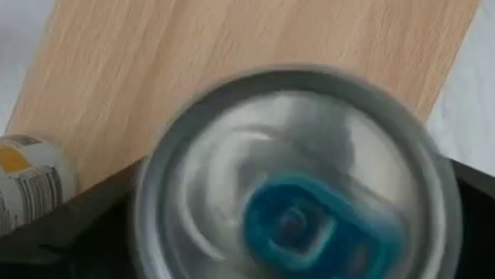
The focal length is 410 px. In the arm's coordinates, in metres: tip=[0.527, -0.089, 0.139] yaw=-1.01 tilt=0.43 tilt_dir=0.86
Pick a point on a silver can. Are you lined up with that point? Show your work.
Silver can: pixel (298, 204)
Where the gripper would land: (290, 175)
Error right in the picture ≈ 0.003 m
Error up in the picture ≈ -0.002 m
Picture right, in the arm's axes = (cos(yaw), sin(yaw)) = (cos(-1.01), sin(-1.01)) = (0.532, -0.847)
Picture up, in the arm's axes = (-sin(yaw), cos(yaw)) = (0.847, 0.532)
Move = error right × picture right + error up × picture up = 0.003 × (0.532, -0.847) + (-0.002) × (0.847, 0.532) = (0.000, -0.004) m
Target = tip + move = (0.527, -0.089) + (0.000, -0.004) = (0.527, -0.093) m
Length of the move = √(0.000² + (-0.004)²) = 0.004 m
Lined up (within 0.02 m)? 0.004 < 0.02, so yes
